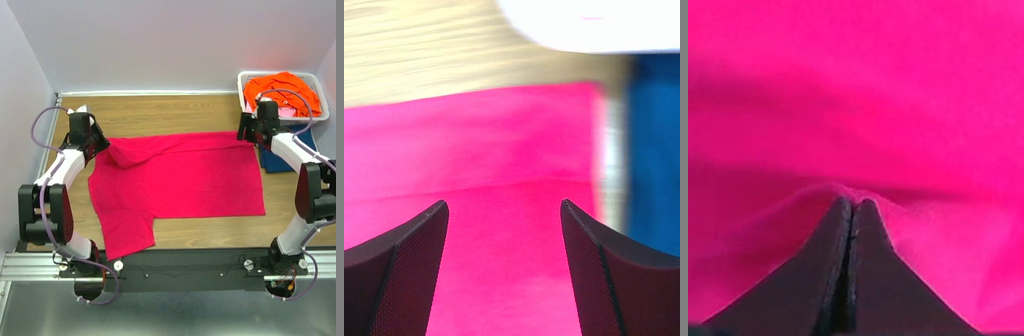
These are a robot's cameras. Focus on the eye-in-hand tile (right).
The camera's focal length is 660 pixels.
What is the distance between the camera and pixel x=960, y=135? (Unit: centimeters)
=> 26.9 cm
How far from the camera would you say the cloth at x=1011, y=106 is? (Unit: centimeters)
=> 27.8 cm
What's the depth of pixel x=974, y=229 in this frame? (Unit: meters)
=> 0.281 m
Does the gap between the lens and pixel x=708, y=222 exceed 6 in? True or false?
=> true
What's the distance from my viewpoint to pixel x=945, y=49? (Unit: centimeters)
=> 26.3 cm
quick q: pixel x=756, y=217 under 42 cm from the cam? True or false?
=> true
